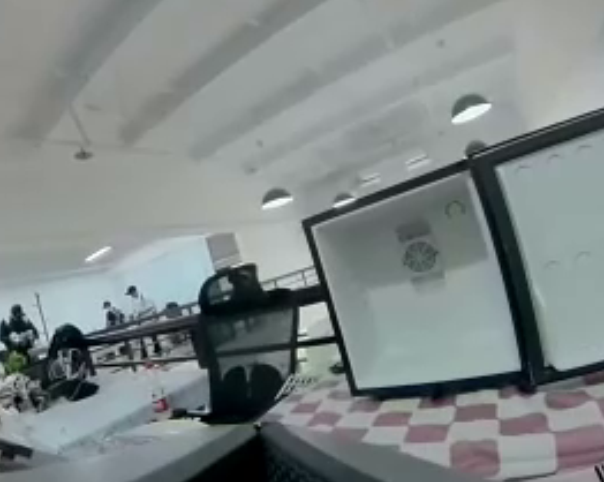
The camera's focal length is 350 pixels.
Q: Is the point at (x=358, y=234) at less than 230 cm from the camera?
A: yes
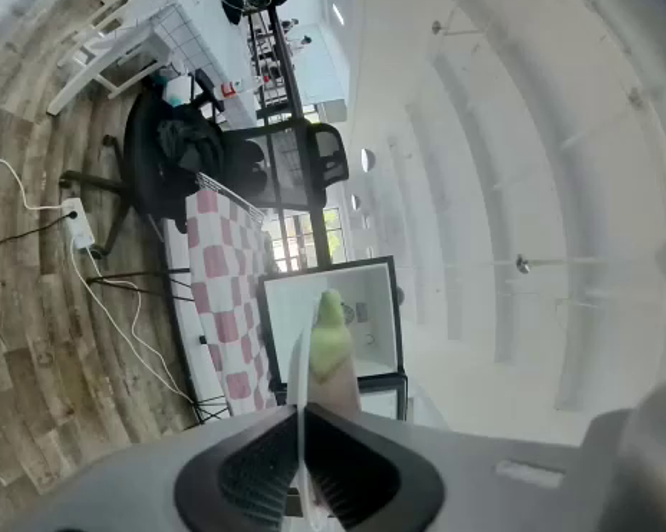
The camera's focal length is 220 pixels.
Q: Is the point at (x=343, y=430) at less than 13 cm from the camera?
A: yes
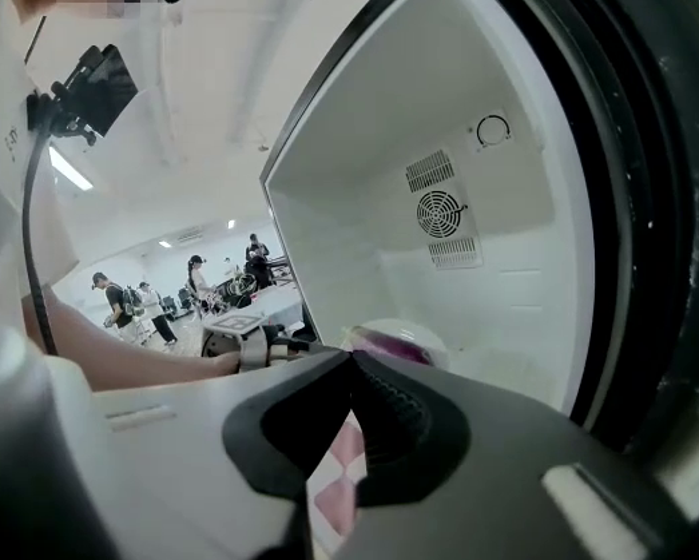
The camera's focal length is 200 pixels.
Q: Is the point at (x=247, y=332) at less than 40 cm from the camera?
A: yes
